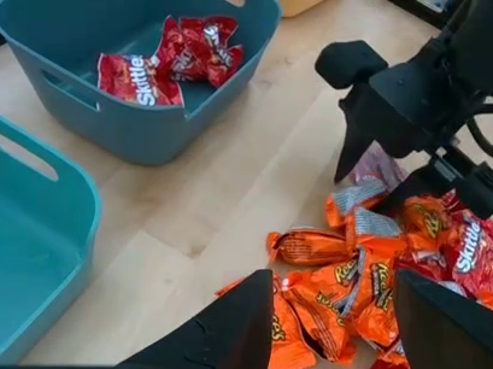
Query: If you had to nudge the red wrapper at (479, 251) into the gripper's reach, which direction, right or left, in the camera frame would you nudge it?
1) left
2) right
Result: 1
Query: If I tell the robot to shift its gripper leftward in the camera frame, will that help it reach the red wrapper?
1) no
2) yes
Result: 1
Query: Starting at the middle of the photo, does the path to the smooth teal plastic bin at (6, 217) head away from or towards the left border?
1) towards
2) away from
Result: 1
